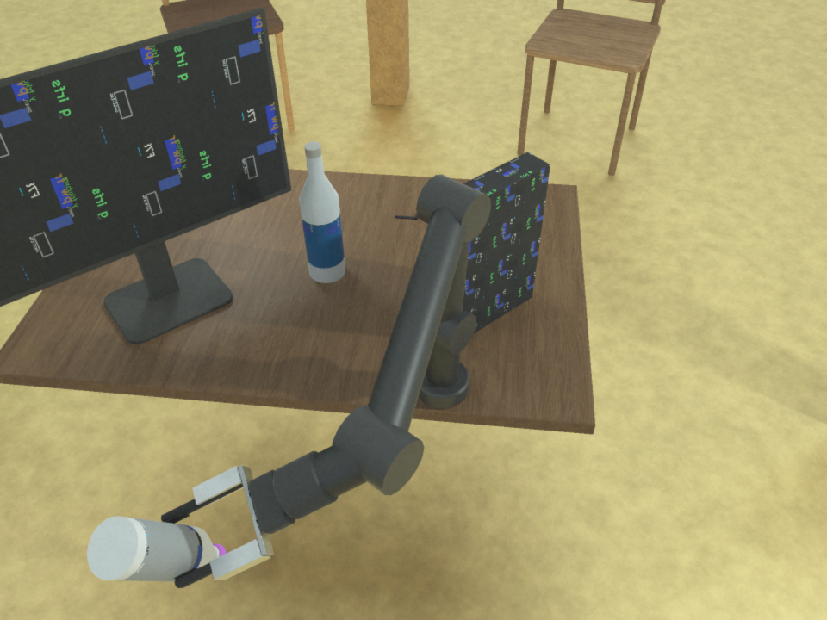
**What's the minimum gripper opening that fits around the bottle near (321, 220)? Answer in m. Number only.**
0.07

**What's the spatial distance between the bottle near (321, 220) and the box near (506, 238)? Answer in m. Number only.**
0.36

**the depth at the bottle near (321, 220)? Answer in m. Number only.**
1.42

